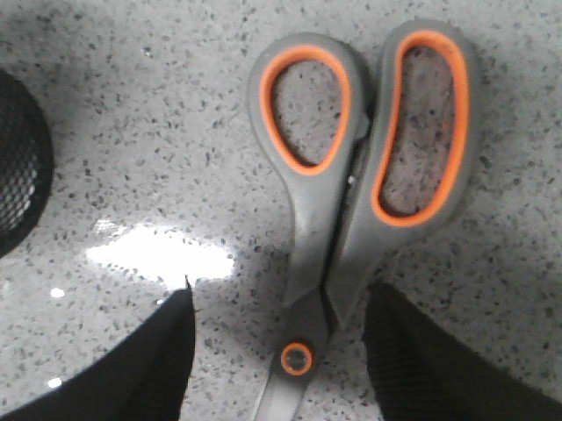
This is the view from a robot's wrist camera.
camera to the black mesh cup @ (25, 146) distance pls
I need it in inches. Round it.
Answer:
approx. 6 inches
